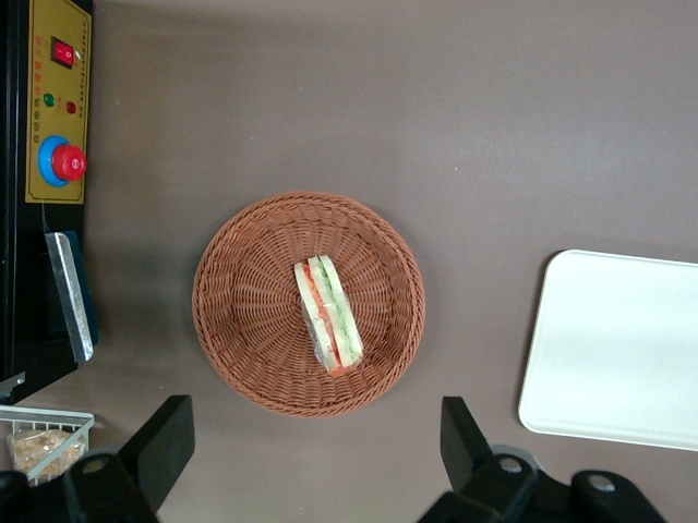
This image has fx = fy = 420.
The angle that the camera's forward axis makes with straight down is 9 deg.
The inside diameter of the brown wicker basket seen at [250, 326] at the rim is 11 inches.
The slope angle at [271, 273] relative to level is 3 deg.
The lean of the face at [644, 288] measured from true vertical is 89 deg.
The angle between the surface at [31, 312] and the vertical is 2 deg.
